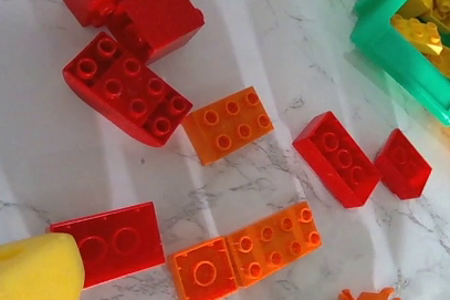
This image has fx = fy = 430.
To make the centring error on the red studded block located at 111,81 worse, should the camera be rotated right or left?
Right.
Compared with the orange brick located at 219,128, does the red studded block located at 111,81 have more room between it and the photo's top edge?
No.
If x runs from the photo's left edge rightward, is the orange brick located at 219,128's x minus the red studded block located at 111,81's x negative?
No.
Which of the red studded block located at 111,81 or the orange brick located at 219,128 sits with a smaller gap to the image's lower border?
The orange brick.
